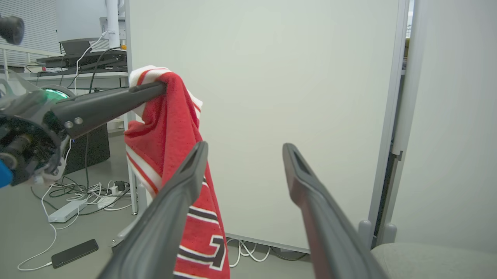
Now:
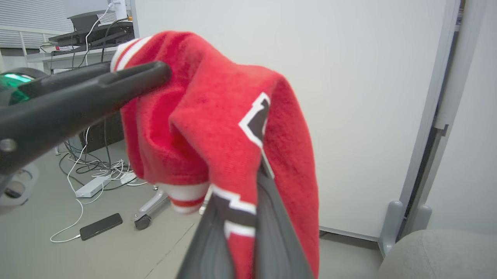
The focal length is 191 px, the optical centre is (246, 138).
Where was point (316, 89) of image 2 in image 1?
[291, 119]
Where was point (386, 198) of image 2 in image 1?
[356, 218]
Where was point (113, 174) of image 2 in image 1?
[90, 199]
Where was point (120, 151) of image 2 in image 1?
[100, 174]
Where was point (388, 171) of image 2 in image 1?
[356, 192]
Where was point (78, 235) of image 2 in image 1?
[49, 263]
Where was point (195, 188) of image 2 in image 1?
moved
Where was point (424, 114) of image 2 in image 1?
[382, 142]
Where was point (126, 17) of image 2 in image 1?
[119, 46]
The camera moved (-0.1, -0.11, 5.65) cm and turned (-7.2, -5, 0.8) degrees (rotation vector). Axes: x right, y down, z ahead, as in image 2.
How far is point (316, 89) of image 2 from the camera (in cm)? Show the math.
Same point in image 1: (291, 119)
Lens distortion: small
Corrected for the turn = (291, 119) rotated by (7.2, 5, -0.8) degrees = (310, 93)
Shift in x = 310 − 316 = -6 px, too small to triangulate
Depth ≈ 58.0 cm
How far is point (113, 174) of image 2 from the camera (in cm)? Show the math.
Same point in image 1: (90, 199)
Lens distortion: small
Corrected for the turn = (90, 199) rotated by (7.2, 5, -0.8) degrees = (121, 172)
Shift in x = 121 − 113 = 8 px, too small to triangulate
Depth ≈ 127.0 cm
